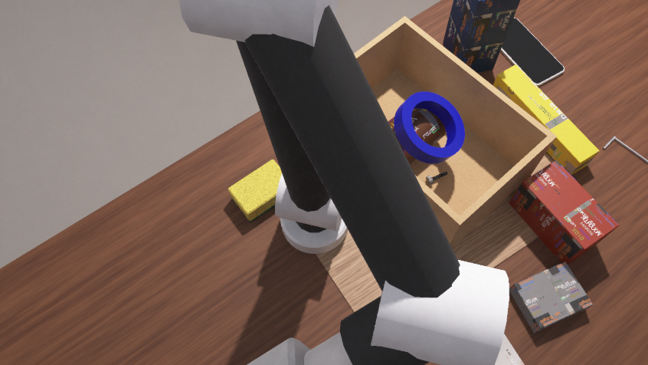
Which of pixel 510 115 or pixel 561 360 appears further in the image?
pixel 510 115

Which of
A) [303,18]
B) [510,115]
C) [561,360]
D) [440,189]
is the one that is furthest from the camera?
[440,189]

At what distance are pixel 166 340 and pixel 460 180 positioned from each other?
505 mm

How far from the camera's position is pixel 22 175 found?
5.709 feet

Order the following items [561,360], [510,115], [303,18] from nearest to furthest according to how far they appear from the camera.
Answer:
[303,18] → [561,360] → [510,115]

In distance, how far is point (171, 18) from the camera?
2006mm

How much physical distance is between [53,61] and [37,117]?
0.23m

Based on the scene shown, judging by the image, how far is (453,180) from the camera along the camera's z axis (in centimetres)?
90.0

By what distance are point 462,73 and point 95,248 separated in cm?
62.1

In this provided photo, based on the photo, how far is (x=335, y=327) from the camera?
31.77 inches

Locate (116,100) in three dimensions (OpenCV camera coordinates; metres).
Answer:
(-0.681, -0.271, 1.856)

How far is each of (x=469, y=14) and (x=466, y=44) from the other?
0.190 ft

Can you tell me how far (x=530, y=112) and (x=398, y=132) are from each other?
24.4 cm

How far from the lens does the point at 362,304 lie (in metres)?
0.82

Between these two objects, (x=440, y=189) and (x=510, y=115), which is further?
(x=440, y=189)

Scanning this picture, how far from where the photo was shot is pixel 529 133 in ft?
2.71

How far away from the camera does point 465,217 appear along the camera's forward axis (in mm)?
746

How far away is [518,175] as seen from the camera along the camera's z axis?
2.616ft

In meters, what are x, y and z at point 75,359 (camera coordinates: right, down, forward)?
(-0.350, 0.249, 0.795)

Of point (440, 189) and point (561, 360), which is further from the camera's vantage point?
point (440, 189)

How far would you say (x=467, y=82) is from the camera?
865 millimetres

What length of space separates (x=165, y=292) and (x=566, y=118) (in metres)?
0.68

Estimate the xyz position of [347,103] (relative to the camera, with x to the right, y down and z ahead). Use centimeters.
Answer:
(1.5, -5.1, 36.3)
